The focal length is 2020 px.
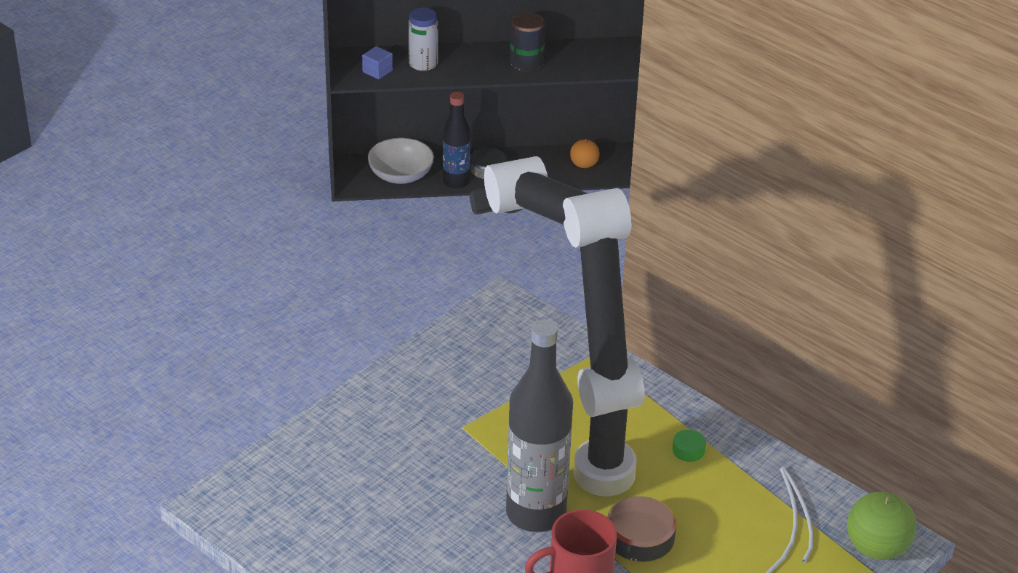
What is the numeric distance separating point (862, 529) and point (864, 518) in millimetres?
12

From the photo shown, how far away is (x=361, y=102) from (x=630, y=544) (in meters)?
2.269

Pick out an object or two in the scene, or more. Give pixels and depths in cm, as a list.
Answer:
- cap (688, 445): 259.1 cm

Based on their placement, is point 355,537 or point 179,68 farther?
point 179,68

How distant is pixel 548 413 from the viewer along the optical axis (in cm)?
237.1

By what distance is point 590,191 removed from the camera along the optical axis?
454.2 cm

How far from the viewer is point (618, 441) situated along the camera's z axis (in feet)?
8.214

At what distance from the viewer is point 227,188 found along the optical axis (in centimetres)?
451.8

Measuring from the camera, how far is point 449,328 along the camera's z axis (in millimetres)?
2787

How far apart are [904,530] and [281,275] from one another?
211.8 cm

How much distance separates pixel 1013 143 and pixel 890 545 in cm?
53.2

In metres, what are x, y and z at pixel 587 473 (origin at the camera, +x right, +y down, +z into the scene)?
(0.099, 0.235, 2.526)

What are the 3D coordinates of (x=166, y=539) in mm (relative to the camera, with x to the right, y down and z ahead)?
(-628, 464, 3694)

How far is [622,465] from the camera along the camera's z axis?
253.6 centimetres

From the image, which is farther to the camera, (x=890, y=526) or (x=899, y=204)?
(x=899, y=204)

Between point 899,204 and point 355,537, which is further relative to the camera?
point 899,204

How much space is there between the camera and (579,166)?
4.587 metres

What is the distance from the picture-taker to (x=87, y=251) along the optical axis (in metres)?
4.335
